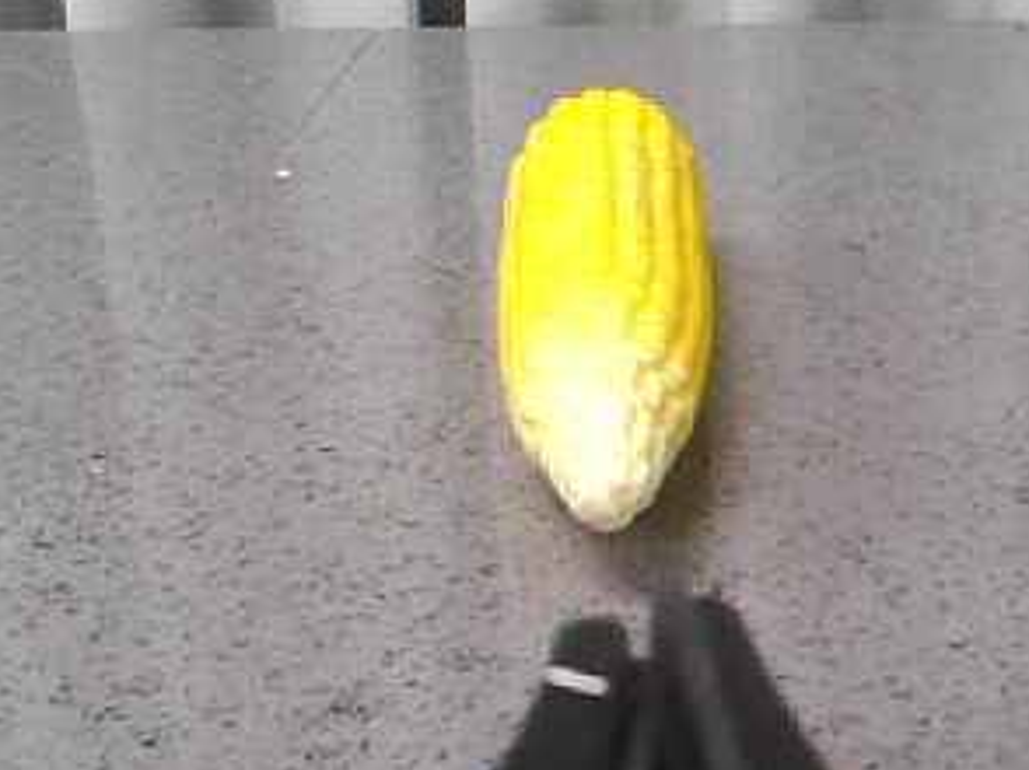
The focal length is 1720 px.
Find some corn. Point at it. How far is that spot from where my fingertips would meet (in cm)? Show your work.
Where the fingertips would meet: pixel (670, 743), depth: about 11.7 cm
Corn: pixel (603, 274), depth: about 35.1 cm
Forward = object depth - fingertip depth = 35.1 - 11.7 = 23.4 cm
Right of the fingertips: about -0.8 cm
Down from the fingertips: about -3.1 cm
Straight-line distance = sqrt(forward^2 + right^2 + down^2) = sqrt(23.4^2 + (-0.8)^2 + (-3.1)^2) = 23.6 cm
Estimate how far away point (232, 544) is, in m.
0.337
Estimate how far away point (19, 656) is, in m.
0.304
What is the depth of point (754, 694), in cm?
10.0
